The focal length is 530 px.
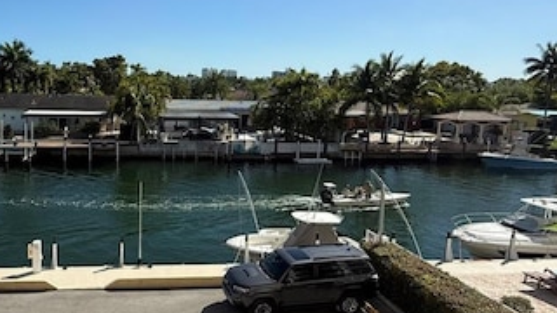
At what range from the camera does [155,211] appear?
114ft

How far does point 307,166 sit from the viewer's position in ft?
189

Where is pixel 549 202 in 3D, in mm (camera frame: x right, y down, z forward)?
(13502, 2314, 30662)

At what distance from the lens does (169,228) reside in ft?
102

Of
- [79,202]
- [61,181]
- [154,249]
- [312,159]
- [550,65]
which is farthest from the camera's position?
[550,65]

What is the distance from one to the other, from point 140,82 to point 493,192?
36.6 metres

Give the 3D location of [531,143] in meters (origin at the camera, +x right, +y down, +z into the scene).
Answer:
(32.46, -1.88, 78.02)

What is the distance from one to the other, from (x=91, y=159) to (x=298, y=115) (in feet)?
76.7

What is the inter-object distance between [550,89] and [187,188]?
200 feet

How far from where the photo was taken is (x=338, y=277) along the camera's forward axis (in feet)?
46.6

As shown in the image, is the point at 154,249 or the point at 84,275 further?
the point at 154,249

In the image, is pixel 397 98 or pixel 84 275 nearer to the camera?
pixel 84 275

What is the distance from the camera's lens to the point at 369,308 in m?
15.0

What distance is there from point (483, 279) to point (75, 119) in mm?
56153

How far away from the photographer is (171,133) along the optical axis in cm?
6510

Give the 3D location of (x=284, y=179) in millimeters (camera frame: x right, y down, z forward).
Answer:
(289, 2144, 49701)

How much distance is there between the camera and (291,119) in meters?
60.5

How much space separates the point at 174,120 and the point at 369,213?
1443 inches

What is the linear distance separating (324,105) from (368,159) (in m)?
7.87

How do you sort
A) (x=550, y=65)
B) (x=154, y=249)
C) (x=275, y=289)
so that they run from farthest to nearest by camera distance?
(x=550, y=65), (x=154, y=249), (x=275, y=289)

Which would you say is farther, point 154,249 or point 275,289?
point 154,249

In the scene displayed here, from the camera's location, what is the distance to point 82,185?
1669 inches

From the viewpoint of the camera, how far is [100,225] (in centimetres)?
3108
